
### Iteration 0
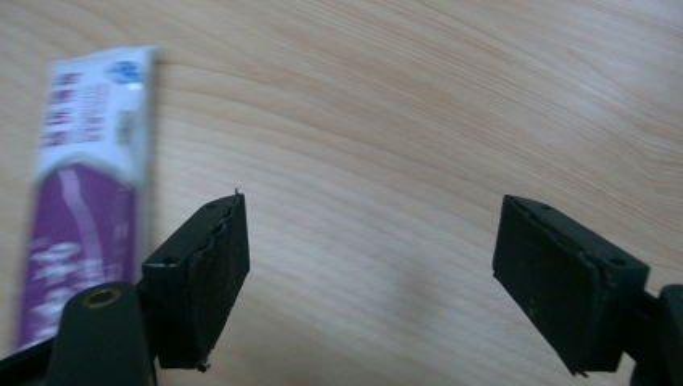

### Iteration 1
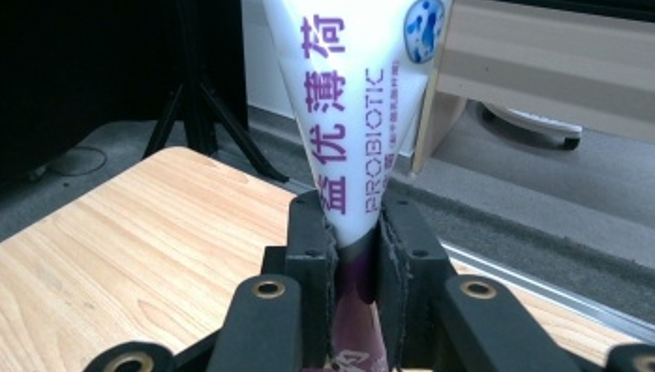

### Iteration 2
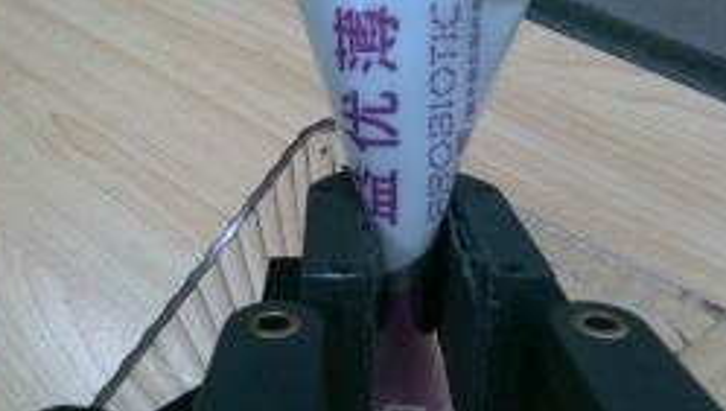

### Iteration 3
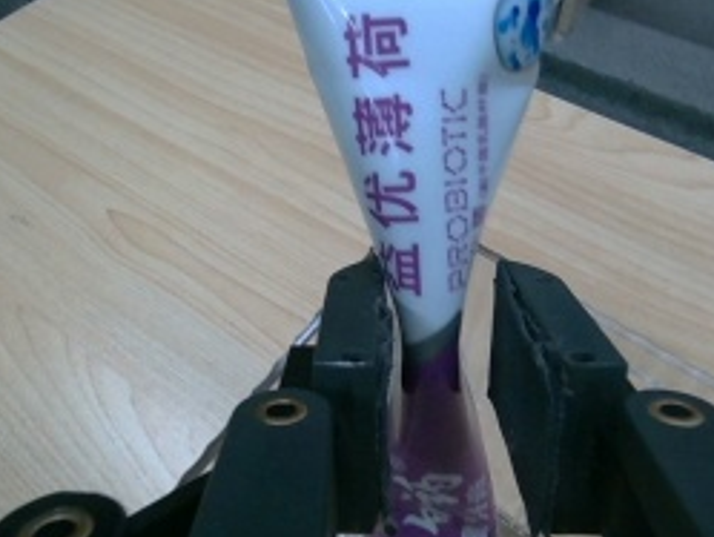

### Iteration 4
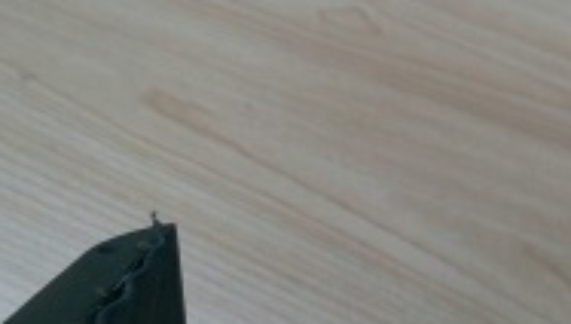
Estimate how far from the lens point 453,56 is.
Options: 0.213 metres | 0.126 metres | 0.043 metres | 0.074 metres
0.213 metres
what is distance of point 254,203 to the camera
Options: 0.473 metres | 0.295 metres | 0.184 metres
0.184 metres
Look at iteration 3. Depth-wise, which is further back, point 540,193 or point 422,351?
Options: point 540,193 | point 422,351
point 540,193
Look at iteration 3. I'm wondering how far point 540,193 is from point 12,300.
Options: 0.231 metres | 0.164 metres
0.231 metres
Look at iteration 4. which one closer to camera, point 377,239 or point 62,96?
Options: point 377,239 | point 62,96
point 377,239
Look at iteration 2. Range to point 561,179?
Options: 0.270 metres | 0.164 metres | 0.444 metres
0.270 metres
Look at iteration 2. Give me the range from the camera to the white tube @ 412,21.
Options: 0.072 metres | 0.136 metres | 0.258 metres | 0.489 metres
0.072 metres
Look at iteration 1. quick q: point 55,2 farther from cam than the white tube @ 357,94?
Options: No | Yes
Yes
